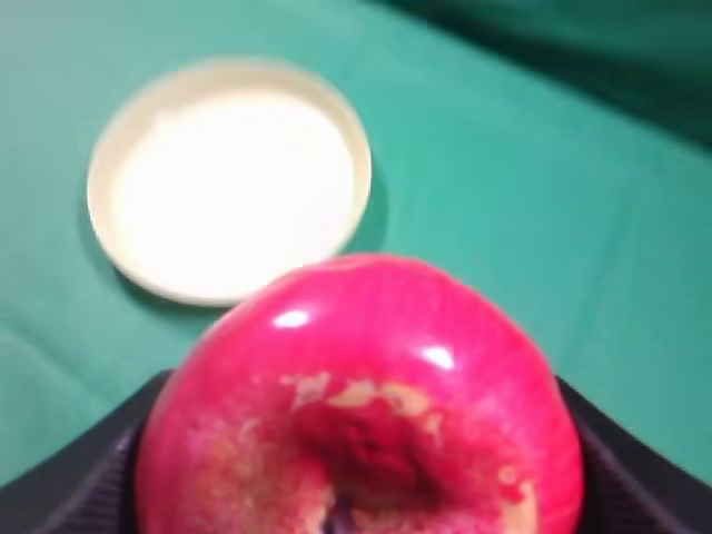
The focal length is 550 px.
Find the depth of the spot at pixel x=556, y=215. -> Looks like 15.0 in.
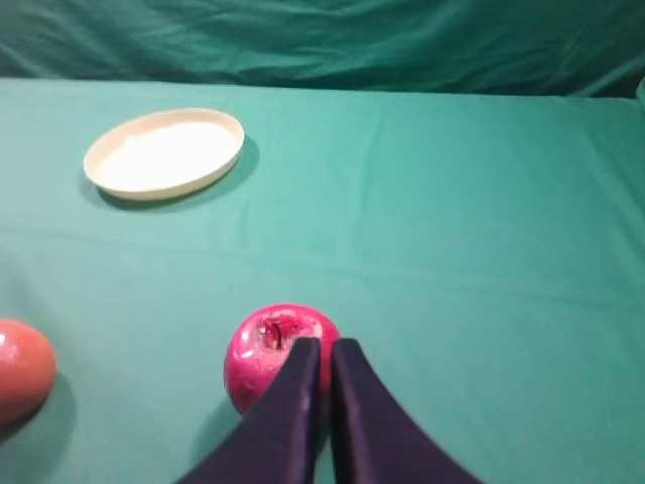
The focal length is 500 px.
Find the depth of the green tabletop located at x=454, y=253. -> Looks like 17.5 in.
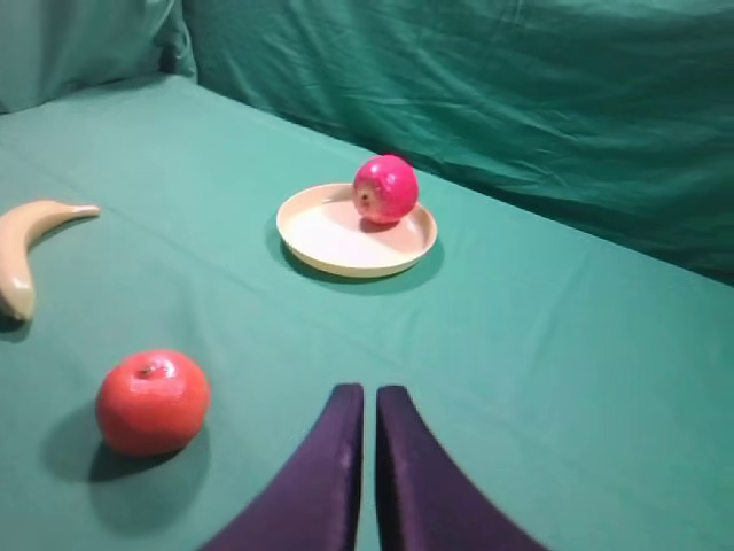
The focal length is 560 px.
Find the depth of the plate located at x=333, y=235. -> Looks like 26.0 in.
